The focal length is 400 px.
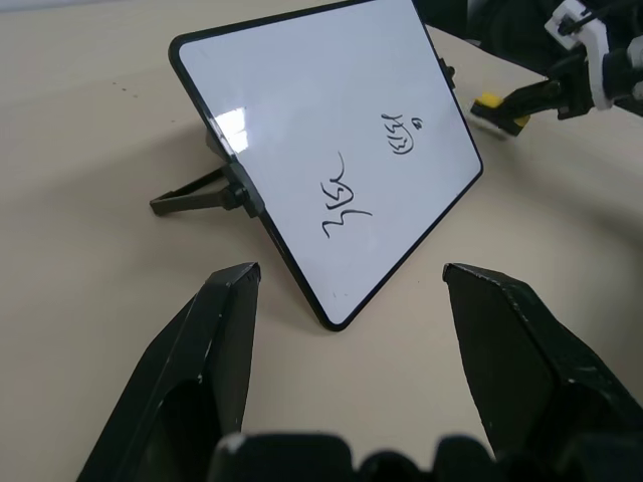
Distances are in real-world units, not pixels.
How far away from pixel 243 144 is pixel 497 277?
0.583ft

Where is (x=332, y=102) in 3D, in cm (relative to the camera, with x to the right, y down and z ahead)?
(0.8, -9.9, 28.0)

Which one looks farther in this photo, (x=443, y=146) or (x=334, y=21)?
(x=443, y=146)

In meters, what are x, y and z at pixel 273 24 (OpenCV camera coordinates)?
(-0.031, -0.141, 0.253)

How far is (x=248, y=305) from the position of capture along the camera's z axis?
8.9 cm

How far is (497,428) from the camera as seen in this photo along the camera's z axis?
0.076m

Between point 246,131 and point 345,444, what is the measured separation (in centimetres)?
20.5

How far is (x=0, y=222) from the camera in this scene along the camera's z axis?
273 mm

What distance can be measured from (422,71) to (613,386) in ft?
1.157

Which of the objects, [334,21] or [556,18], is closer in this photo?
[334,21]

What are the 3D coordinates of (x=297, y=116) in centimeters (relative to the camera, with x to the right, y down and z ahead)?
(-1.5, -8.2, 25.7)

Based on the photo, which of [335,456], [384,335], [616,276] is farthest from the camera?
[616,276]

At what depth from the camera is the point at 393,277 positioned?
0.296m

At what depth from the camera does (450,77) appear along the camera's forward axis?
39.1 centimetres

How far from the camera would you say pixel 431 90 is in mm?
367

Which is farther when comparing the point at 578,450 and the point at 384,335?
the point at 384,335

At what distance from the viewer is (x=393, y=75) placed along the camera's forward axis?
1.086 ft

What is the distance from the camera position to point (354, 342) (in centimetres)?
25.3

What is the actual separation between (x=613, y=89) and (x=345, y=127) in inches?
9.97

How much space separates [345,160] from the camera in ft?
0.921

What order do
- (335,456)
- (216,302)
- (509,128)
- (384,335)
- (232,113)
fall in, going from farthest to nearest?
(509,128) > (384,335) > (232,113) > (216,302) > (335,456)

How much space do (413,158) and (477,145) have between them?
15.6cm
